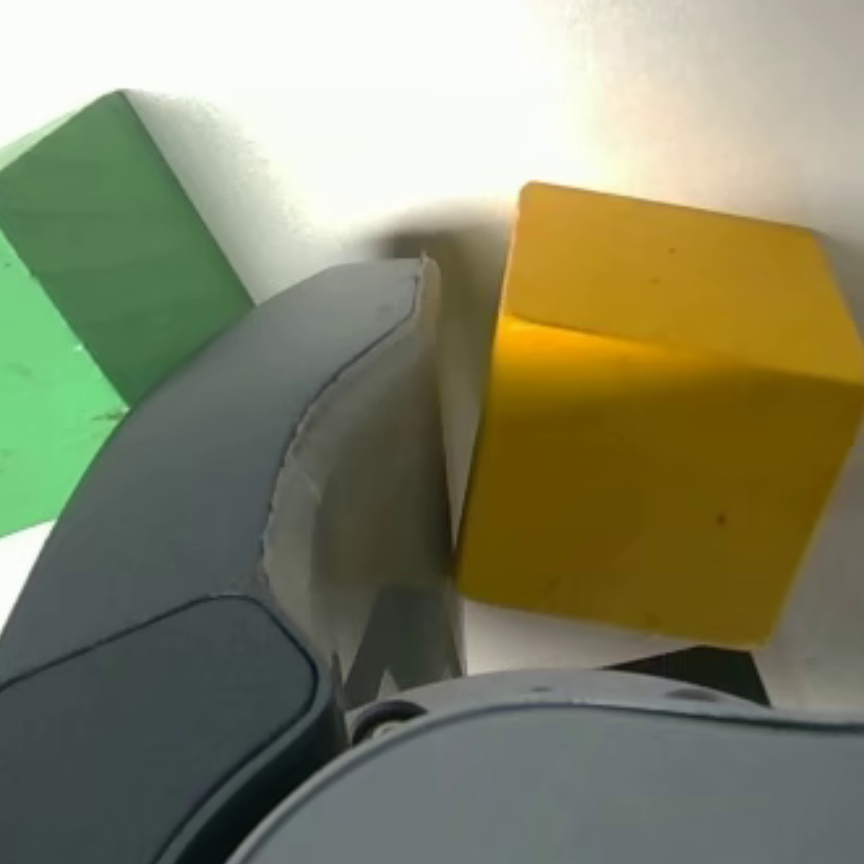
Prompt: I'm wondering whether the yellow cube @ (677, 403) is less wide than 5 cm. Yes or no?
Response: Yes.

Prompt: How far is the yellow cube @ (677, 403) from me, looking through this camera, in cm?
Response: 10.6 cm.

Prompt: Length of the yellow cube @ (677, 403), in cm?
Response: 5.5 cm.

